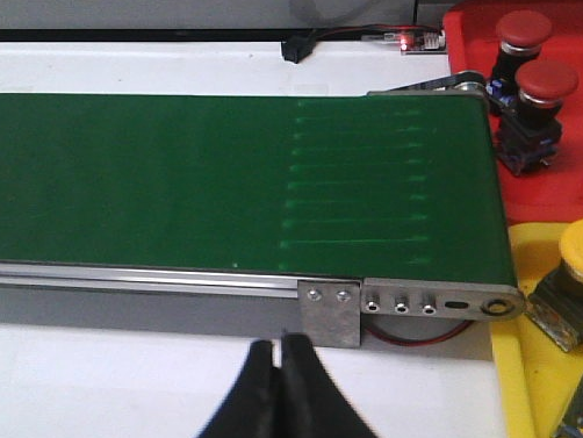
- the depth at the surface at [55, 179]? Measure in mm. Tell me briefly.
- Roughly 361 mm from the viewpoint.
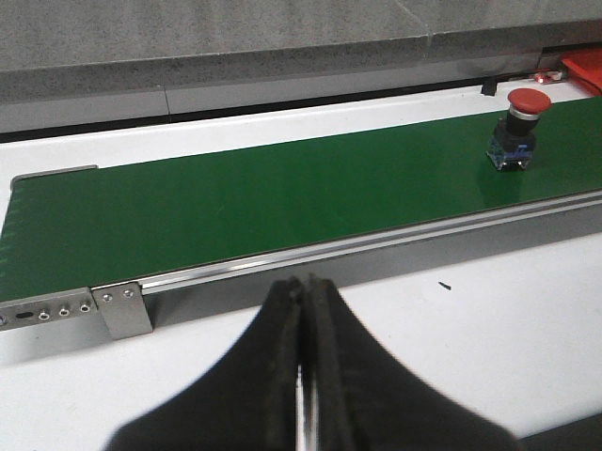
- the depth at the surface at [417, 117]? Measure in mm. Tell me briefly.
- Roughly 667 mm from the viewpoint.
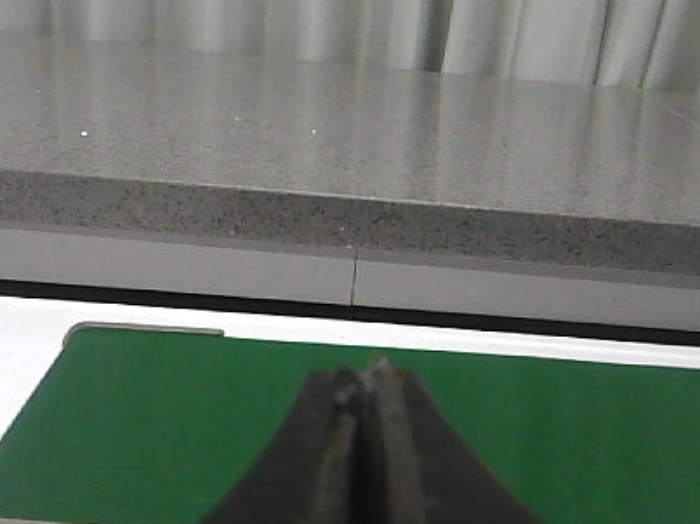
- the depth at the surface at [487, 210]? Measure in mm. Tell me briefly.
- Roughly 590 mm from the viewpoint.
